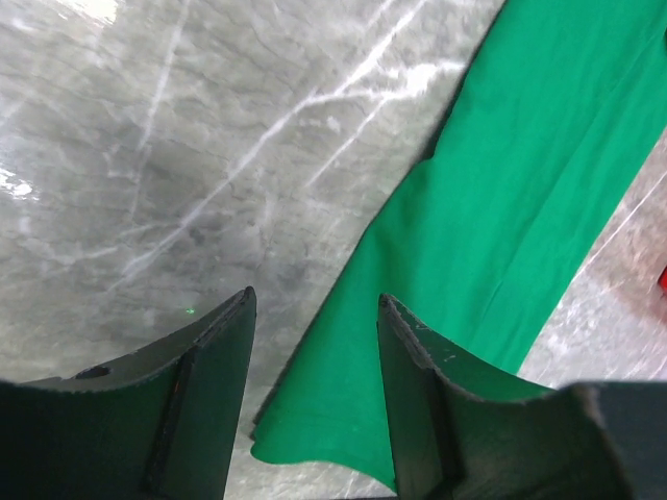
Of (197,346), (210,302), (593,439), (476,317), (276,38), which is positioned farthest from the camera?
(476,317)

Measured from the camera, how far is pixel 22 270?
0.472 feet

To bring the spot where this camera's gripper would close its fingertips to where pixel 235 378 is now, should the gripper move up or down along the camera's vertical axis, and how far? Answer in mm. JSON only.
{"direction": "down", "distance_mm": 20}

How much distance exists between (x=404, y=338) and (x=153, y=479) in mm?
61

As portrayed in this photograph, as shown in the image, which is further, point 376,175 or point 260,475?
point 260,475

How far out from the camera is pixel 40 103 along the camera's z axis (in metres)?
0.130

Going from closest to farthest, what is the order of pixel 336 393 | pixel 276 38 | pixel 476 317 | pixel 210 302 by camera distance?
pixel 276 38 < pixel 210 302 < pixel 336 393 < pixel 476 317

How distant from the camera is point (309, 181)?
7.54 inches

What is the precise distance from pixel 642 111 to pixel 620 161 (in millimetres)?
39

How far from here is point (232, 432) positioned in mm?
120

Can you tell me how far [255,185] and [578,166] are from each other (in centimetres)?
24.1

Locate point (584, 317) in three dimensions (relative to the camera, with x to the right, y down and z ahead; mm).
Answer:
(253, 65, 406)

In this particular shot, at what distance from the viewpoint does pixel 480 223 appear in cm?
26.0

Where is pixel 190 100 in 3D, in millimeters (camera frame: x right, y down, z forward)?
(-53, -57, 153)

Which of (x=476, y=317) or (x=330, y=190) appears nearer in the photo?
(x=330, y=190)

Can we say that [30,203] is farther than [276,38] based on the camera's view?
No

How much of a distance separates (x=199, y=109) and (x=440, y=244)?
0.514ft

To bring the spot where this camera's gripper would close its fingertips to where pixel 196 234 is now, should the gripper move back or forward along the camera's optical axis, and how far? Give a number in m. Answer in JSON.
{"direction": "forward", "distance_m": 0.023}

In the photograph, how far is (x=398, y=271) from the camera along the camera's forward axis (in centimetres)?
23.6

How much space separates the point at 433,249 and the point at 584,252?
176 millimetres

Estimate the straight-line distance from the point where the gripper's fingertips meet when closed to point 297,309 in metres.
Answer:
0.068

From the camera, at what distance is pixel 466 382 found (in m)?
0.072

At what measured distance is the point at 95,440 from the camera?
0.179 feet

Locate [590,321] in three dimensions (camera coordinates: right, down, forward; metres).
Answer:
(0.267, 0.071, 0.418)

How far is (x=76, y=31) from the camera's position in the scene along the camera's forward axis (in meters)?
0.129

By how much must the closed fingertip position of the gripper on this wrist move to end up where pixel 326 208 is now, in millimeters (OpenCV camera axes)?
(3, -39, 52)

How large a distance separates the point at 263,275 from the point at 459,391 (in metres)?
0.144
